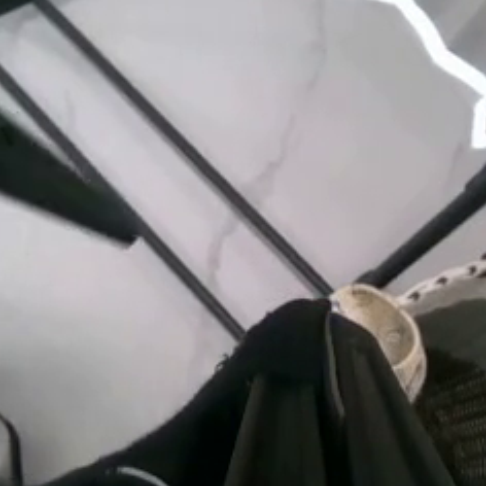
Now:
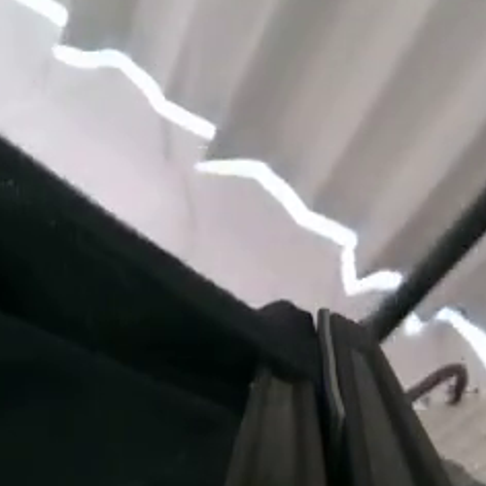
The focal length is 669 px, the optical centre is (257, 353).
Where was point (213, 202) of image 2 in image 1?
[346, 27]
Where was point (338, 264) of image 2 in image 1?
[470, 116]
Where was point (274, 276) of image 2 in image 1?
[399, 126]
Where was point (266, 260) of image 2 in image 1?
[395, 104]
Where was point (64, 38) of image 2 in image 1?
out of view
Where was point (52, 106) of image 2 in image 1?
out of view
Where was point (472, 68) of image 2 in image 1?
out of view
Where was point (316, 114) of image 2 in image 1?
out of view
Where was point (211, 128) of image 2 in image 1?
out of view
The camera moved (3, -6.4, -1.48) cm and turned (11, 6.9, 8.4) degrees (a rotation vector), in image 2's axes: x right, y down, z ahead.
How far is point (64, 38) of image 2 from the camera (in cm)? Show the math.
In image 1: out of view, so can't triangulate
Depth ≈ 143.9 cm
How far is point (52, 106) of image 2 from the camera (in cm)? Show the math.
In image 1: out of view, so can't triangulate
Depth ≈ 136.0 cm
